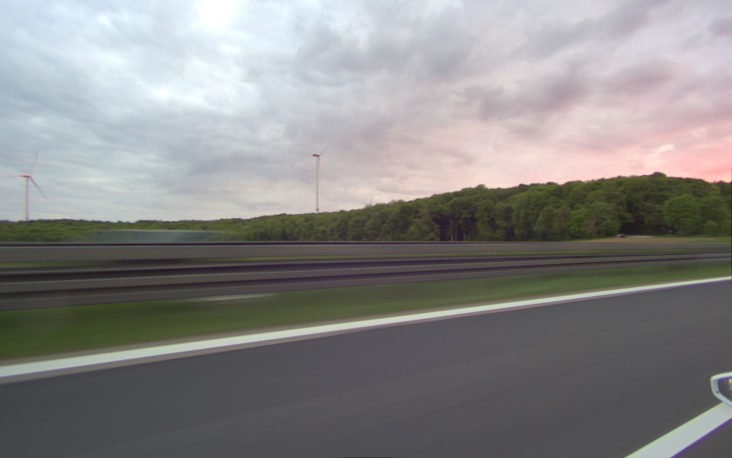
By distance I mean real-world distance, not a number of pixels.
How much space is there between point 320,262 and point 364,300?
2.12m

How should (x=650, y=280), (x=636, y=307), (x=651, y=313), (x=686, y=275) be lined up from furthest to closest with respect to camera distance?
1. (x=686, y=275)
2. (x=650, y=280)
3. (x=636, y=307)
4. (x=651, y=313)

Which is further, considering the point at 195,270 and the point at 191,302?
the point at 195,270

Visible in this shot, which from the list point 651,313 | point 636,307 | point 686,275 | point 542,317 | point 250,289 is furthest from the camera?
point 686,275

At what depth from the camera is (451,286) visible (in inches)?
341

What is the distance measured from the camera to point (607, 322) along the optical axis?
629cm

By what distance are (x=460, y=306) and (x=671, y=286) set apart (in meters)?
7.57

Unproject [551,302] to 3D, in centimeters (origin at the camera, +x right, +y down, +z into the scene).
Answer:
(385, 143, 791)

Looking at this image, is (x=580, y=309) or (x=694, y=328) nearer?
(x=694, y=328)

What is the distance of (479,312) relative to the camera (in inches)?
273

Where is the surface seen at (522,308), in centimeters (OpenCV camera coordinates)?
(301, 143, 733)

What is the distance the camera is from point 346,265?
9.25 metres

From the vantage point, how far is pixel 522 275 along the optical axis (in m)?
10.3

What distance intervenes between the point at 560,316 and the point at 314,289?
14.3 ft

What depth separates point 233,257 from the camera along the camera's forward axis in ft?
19.3

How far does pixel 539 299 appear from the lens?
825cm

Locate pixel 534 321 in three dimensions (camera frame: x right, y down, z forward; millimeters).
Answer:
(2815, 1457, 6369)

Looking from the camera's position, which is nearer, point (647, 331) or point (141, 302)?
point (141, 302)

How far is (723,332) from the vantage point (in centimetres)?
585

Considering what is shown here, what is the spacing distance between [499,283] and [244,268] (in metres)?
6.07

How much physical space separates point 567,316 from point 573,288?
3267 millimetres

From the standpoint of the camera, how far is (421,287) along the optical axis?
8215mm

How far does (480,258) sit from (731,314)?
554cm
